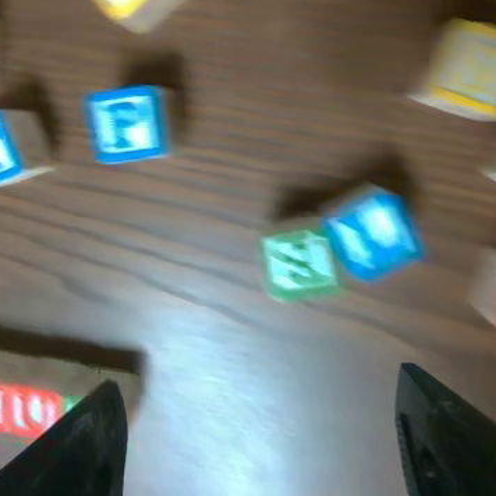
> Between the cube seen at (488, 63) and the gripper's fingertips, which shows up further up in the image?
the cube seen at (488, 63)
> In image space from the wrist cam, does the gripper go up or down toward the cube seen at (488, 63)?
up
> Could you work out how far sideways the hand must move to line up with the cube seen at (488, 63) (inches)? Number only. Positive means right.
4
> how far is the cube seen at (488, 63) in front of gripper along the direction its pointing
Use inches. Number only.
5
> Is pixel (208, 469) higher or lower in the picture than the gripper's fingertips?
lower
